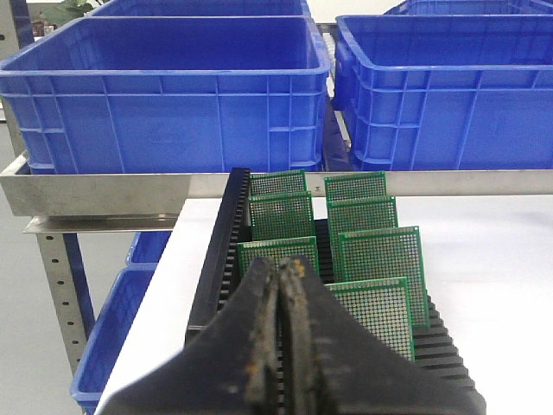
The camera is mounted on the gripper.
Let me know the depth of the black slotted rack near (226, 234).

About 12.8 inches.

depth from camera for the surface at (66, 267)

About 30.9 inches.

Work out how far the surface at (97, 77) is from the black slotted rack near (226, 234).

About 12.3 inches.

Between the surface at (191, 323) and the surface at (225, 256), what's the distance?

About 2.7 inches.

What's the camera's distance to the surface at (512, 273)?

About 17.1 inches.

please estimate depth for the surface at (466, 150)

About 23.1 inches.

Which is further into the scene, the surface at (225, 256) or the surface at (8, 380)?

The surface at (8, 380).

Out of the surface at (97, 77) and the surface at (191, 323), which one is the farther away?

The surface at (97, 77).

